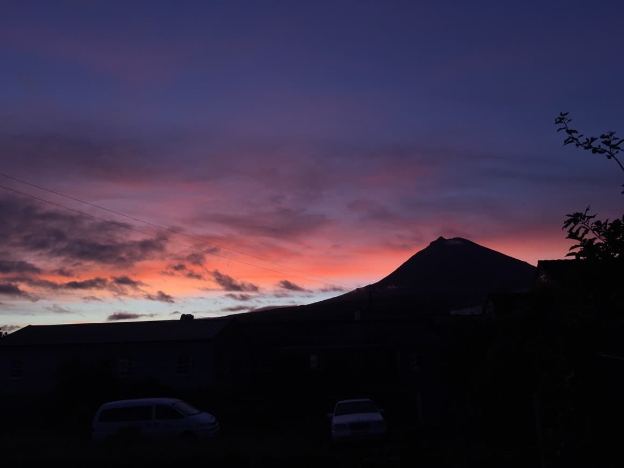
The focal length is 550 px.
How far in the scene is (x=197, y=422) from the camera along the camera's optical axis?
872 inches

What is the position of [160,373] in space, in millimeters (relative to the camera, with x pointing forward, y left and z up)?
(40969, 11259, -10339)

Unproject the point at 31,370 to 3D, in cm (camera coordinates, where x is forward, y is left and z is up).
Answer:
(4272, 2175, -1057)

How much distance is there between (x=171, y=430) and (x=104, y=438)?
2.62 metres

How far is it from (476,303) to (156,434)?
55670 millimetres

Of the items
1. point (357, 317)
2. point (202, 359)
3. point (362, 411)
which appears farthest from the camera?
point (357, 317)

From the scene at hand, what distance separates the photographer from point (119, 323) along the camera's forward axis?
47094mm

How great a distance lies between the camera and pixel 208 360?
133 feet

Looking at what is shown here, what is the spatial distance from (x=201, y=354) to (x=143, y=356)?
15.1 feet

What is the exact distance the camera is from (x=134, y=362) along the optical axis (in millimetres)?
41562

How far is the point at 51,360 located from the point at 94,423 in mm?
22724

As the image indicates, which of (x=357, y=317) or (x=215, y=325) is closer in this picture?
(x=215, y=325)

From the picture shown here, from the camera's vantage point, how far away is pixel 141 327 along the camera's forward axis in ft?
148

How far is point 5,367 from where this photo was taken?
43031 millimetres

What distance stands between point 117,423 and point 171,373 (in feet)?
61.2

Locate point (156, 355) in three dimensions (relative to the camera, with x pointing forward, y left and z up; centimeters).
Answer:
(4134, 1164, -914)

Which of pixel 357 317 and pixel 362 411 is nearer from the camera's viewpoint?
pixel 362 411

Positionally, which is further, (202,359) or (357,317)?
(357,317)

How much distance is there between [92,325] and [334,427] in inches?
1261

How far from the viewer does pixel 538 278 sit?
198 feet

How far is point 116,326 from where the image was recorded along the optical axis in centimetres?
4609

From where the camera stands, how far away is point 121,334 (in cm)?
4362

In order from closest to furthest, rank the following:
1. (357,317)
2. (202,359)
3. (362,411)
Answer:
(362,411) < (202,359) < (357,317)
